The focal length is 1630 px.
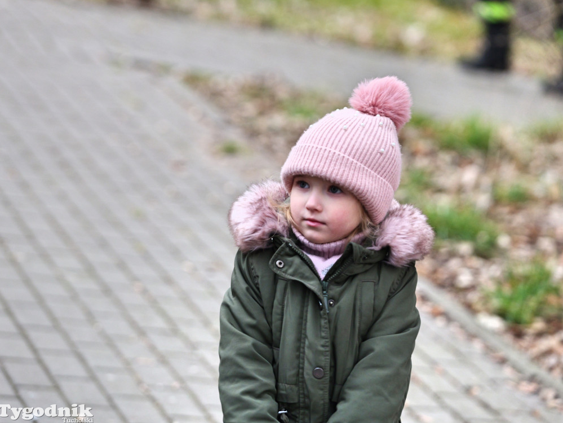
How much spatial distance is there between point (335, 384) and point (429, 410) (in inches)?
129

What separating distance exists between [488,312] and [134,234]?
2456mm

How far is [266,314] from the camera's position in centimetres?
489

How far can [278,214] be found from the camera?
5.03 meters

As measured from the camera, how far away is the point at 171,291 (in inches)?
383

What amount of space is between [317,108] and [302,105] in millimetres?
174

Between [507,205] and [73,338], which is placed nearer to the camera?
[73,338]

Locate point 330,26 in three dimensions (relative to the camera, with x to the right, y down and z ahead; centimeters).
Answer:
(74, -279, 2458)

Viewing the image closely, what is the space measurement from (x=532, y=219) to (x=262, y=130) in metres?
3.88

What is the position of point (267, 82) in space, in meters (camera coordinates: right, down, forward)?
(-0.15, -1.46, 18.39)

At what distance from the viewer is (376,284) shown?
4910 millimetres

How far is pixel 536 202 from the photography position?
43.5 ft

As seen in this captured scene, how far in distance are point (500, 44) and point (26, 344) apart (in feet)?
47.8

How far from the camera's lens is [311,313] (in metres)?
4.78

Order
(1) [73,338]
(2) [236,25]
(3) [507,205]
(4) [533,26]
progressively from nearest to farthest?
(1) [73,338]
(3) [507,205]
(4) [533,26]
(2) [236,25]

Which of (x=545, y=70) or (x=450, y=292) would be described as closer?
(x=450, y=292)

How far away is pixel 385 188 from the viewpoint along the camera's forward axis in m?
4.99

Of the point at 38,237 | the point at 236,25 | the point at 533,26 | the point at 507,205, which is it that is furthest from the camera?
the point at 236,25

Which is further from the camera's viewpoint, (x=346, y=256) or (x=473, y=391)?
(x=473, y=391)

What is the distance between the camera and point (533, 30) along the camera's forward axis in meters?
18.7

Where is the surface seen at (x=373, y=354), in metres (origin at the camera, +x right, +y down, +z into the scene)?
(0.27, 0.42, 4.79)

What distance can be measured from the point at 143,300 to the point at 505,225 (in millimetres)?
4071

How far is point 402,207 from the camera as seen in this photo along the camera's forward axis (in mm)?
5192
